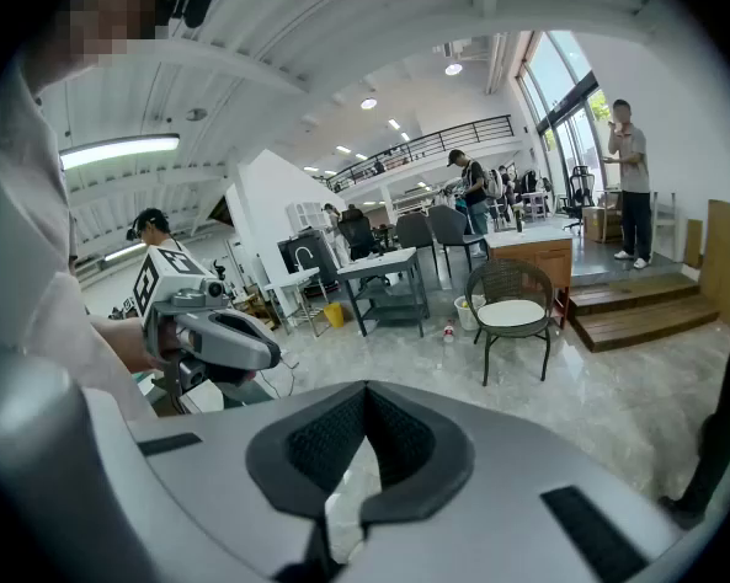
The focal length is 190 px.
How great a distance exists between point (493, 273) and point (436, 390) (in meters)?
0.890

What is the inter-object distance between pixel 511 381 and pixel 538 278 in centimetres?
68.4

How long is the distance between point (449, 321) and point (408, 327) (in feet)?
1.452

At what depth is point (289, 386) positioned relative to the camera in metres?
1.554

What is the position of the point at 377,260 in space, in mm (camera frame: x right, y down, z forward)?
(120, -309, 1806)

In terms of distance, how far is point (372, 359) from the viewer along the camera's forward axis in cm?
162.3

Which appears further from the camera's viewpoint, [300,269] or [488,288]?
[300,269]

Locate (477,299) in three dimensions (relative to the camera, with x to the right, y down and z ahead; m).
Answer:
(1.019, 0.071, 1.534)

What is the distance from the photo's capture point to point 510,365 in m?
1.041

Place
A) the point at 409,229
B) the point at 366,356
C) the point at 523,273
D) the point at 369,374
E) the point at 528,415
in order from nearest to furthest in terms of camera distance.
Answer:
the point at 528,415 < the point at 523,273 < the point at 369,374 < the point at 366,356 < the point at 409,229

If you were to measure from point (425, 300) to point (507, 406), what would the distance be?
126.6 centimetres

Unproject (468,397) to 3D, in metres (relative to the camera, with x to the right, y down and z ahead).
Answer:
(0.640, 0.664, 0.968)

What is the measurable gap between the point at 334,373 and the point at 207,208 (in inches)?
163.75

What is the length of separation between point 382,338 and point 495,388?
3.745 ft

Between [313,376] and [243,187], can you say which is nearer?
[313,376]

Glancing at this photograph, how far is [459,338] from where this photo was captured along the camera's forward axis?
4.909 ft

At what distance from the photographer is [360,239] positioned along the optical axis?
8.460ft

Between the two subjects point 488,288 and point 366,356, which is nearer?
point 488,288

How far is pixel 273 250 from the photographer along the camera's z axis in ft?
9.056

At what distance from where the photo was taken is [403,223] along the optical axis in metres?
2.105

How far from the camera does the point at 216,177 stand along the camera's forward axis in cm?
227.0

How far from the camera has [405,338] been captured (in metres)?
1.763

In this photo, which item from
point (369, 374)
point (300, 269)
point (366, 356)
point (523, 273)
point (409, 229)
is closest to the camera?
point (523, 273)
